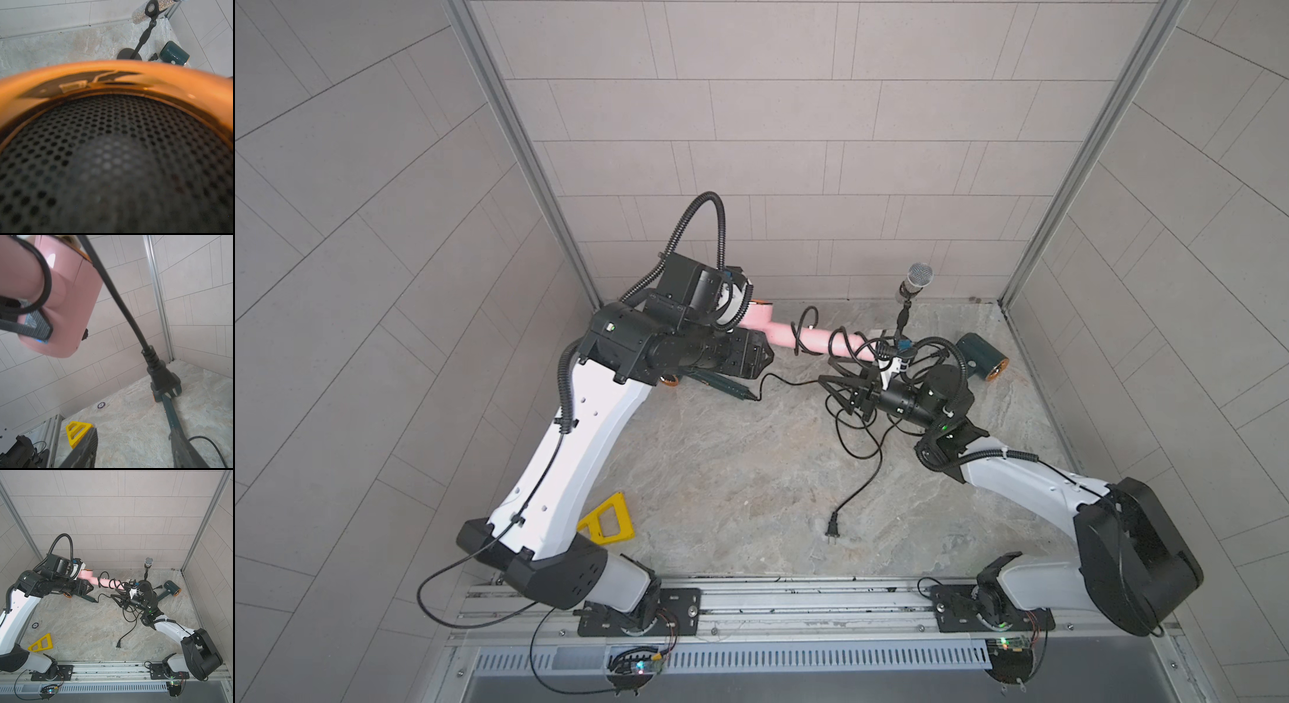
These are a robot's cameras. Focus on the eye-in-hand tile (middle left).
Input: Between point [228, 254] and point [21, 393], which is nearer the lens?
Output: Point [228, 254]
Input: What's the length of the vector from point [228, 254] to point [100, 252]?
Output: About 20.7 in
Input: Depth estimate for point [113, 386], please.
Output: About 31.1 in
